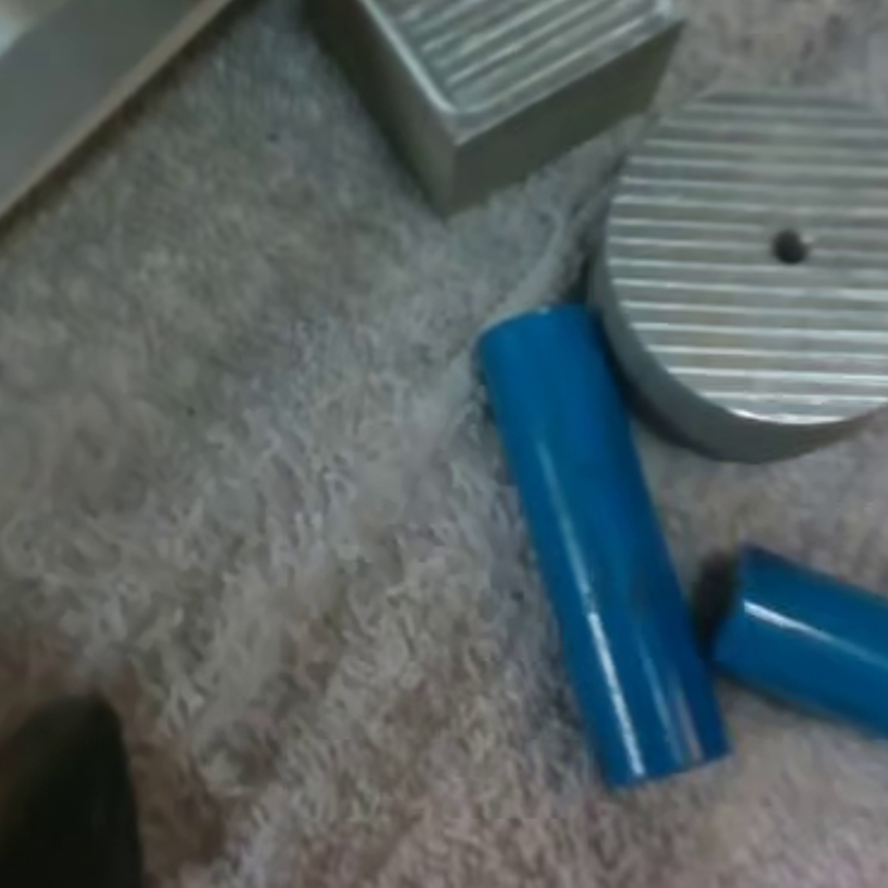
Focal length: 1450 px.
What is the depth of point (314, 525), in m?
0.211
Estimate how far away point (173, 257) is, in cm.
22.3
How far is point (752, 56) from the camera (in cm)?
23.7
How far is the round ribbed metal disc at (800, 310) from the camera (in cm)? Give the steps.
Physical size ≈ 5.0 cm
Edge pixels: (703, 98), (853, 427)
Size in pixels = sqrt((853 - 703)^2 + (427 - 98)^2) = 362 px
Depth = focal length * physical size / size in pixels = 1450 * 5.0 / 362 = 20.0 cm
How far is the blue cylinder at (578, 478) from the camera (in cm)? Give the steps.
Physical size ≈ 6.4 cm
Edge pixels: (528, 317), (670, 774)
Size in pixels = sqrt((670 - 528)^2 + (774 - 317)^2) = 479 px
Depth = focal length * physical size / size in pixels = 1450 * 6.4 / 479 = 19.4 cm
